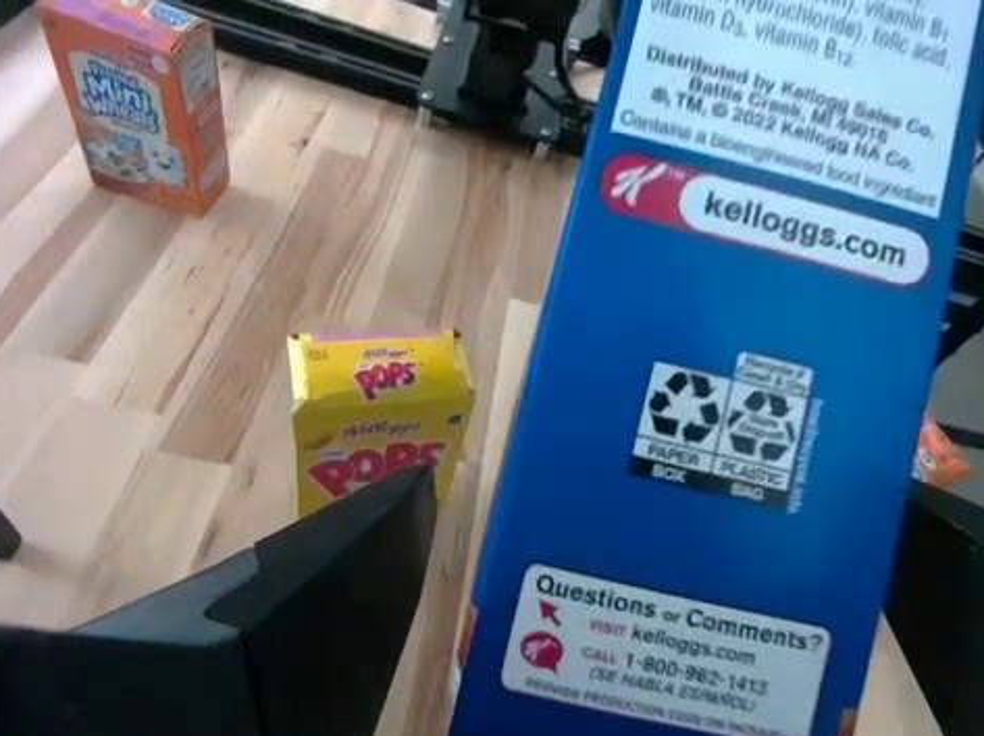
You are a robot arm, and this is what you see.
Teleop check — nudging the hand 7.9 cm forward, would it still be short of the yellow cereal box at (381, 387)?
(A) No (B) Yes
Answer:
(B) Yes
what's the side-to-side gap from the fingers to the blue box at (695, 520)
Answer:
Right: 0.1 cm.
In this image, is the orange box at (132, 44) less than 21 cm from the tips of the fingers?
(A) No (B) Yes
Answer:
(A) No
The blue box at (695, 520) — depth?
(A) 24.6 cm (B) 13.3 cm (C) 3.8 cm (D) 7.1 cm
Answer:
(D) 7.1 cm
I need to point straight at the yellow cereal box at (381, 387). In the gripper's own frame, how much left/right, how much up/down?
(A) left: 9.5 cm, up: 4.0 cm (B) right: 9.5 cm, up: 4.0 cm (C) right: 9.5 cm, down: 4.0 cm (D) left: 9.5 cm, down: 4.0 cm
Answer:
(D) left: 9.5 cm, down: 4.0 cm
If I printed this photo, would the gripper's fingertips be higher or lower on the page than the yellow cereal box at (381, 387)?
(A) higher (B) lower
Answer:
(B) lower
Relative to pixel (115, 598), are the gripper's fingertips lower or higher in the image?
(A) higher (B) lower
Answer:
(A) higher
